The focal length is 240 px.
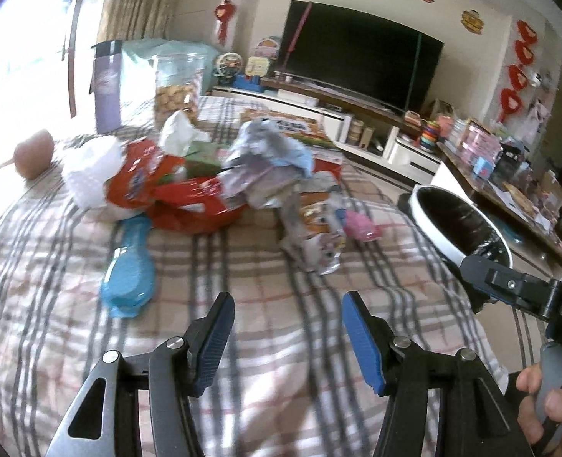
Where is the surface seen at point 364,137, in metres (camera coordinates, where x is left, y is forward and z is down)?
(-0.621, 1.602, -0.688)

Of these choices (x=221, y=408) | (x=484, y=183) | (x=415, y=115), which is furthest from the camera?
(x=415, y=115)

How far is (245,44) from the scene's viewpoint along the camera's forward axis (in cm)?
171.7

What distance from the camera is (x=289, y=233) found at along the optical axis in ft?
0.642

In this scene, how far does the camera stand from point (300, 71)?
155.5 centimetres

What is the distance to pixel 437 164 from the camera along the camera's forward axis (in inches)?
53.92

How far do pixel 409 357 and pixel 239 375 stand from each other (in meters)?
0.104

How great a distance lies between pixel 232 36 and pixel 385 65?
4.588ft

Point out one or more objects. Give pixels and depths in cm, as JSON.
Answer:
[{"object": "checked cloth", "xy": [247, 280], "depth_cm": 17.7}, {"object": "crumpled wrapper", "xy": [318, 238], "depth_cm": 17.4}]

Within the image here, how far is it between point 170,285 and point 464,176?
1100 millimetres

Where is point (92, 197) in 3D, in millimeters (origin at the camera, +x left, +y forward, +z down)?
(186, 177, -32)

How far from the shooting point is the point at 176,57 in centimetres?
30.1

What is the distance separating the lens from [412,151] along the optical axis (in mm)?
1421

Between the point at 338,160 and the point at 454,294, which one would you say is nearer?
the point at 454,294

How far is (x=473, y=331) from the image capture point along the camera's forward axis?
15.9 cm

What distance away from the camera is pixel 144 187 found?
0.522 feet

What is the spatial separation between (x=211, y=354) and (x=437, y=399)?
17.4 centimetres

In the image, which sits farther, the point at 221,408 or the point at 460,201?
the point at 460,201
